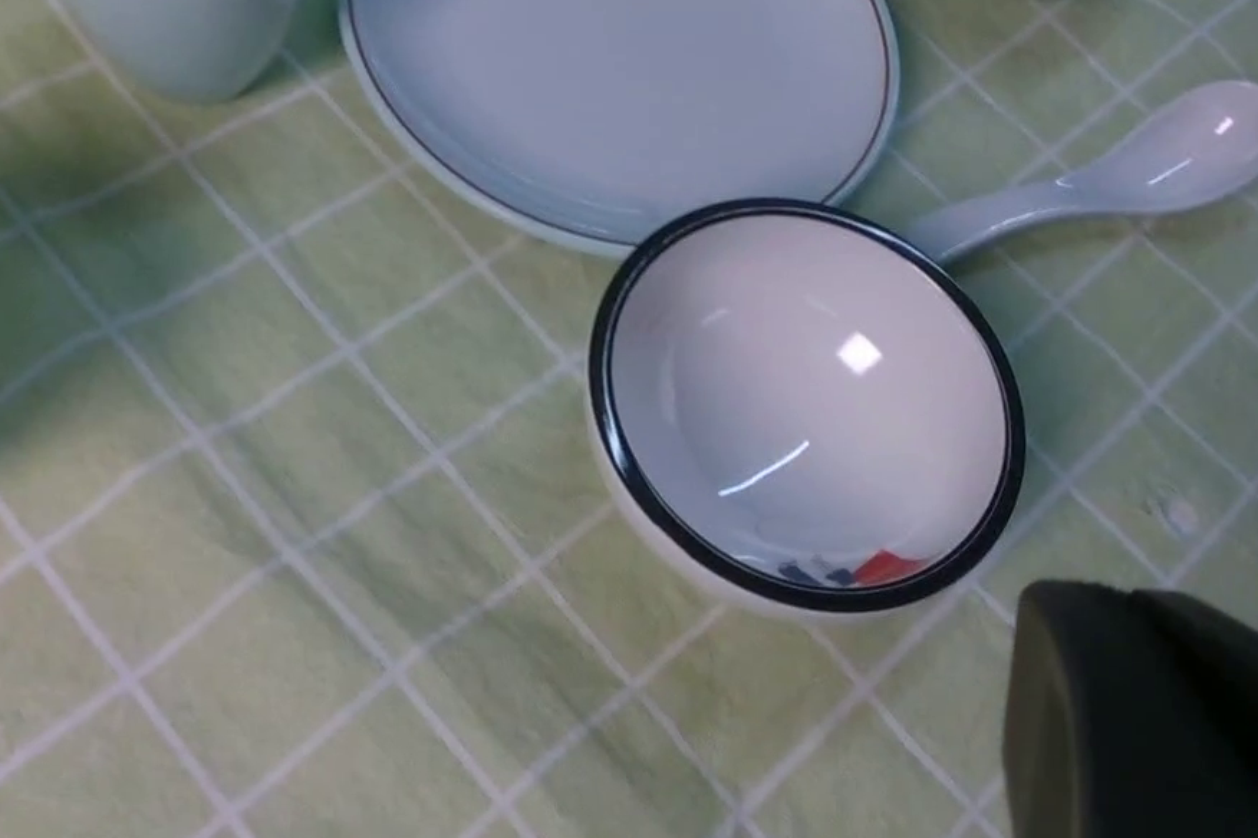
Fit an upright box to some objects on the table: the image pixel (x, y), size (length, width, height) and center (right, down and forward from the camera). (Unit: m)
1. white bowl with black rim: [794, 405]; [0.110, 0.110, 0.052]; [0.040, 0.004, 0.346] m

